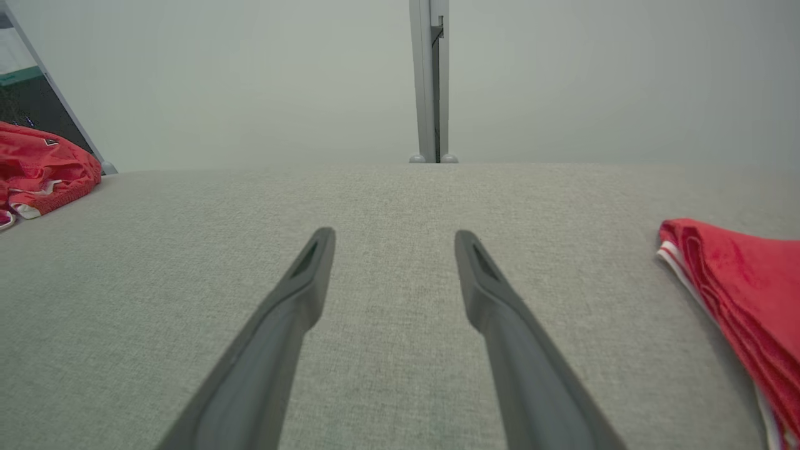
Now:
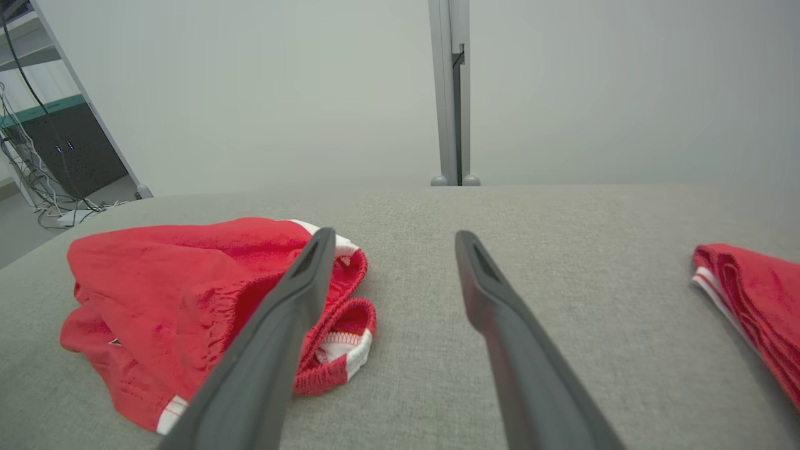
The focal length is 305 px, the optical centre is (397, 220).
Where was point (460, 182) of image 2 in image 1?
[438, 161]
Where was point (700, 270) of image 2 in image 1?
[665, 244]
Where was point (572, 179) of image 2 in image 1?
[548, 160]
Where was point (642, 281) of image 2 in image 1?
[608, 255]
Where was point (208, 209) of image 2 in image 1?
[171, 184]
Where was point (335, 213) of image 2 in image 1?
[305, 188]
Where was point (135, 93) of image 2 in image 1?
[94, 62]
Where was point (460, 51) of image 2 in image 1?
[439, 24]
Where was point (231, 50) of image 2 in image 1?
[197, 16]
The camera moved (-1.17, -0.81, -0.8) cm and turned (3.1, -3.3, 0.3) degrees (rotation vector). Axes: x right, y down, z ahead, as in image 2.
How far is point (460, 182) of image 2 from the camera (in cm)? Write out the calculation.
Match in image 1: (438, 161)
Lens distortion: small
With the camera's turn undone = (438, 161) rotated by (-3.1, 3.3, -0.3) degrees = (455, 177)
Shift in x = 455 - 460 = -5 px, too small to triangulate
Depth ≈ 69.6 cm
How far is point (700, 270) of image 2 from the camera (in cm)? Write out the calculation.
Match in image 1: (665, 244)
Lens distortion: too large to triangulate
Depth ≈ 20.0 cm
